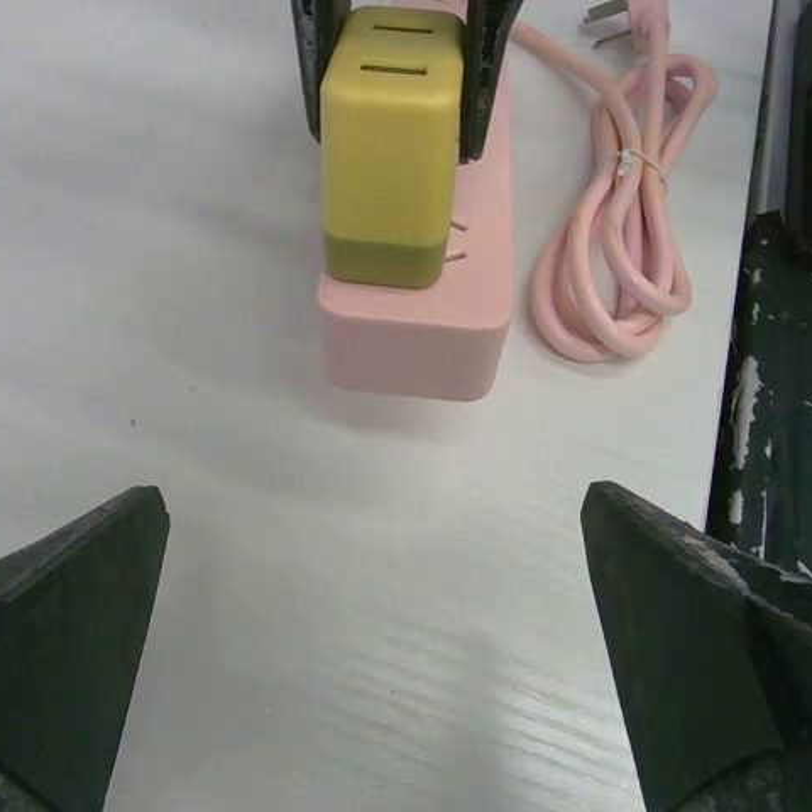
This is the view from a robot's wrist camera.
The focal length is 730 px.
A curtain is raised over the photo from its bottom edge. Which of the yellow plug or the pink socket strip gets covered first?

The pink socket strip.

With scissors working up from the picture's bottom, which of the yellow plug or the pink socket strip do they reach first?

The pink socket strip.

